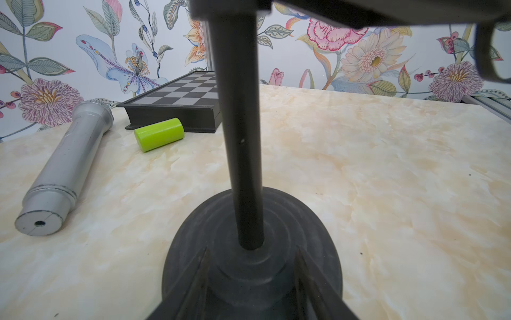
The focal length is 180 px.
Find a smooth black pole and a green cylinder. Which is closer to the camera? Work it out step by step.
Smooth black pole: at (235, 77), depth ~ 5.4 cm
Green cylinder: at (153, 136), depth ~ 23.3 cm
Comparison: 5.4 < 23.3
Closer to the camera: smooth black pole
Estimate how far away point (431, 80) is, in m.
0.439
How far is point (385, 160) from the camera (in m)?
0.219
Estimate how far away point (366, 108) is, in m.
0.366
